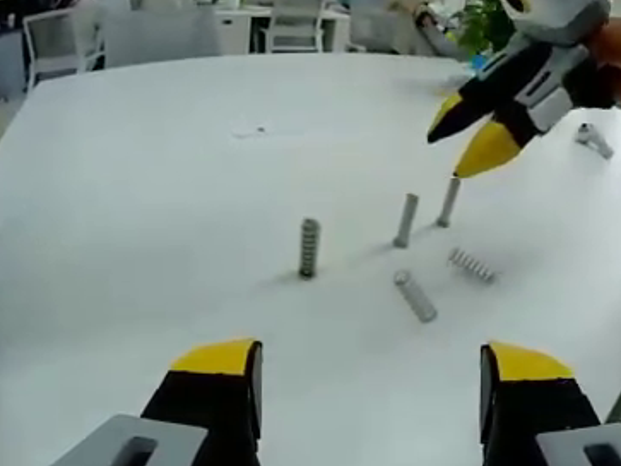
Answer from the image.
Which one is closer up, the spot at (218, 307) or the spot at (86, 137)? spot at (218, 307)
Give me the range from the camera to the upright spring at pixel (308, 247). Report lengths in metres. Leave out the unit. 0.297
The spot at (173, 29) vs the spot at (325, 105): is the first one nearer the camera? no
